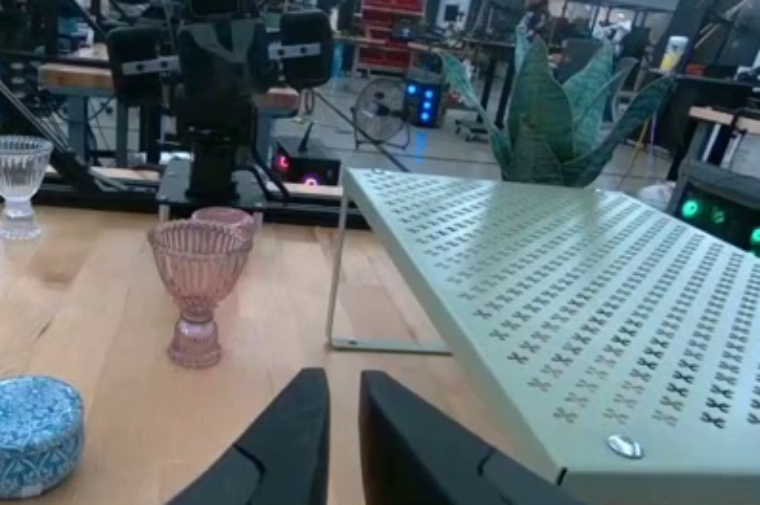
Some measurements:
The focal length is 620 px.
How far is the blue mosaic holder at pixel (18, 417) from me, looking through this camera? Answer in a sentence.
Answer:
Seen from the camera, the blue mosaic holder at pixel (18, 417) lies at a depth of 29.1 centimeters.
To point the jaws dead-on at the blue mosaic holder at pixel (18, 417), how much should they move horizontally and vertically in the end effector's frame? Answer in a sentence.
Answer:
Lining up the fingers on the blue mosaic holder at pixel (18, 417) means moving them 14.0 centimeters left and 10.2 centimeters down.
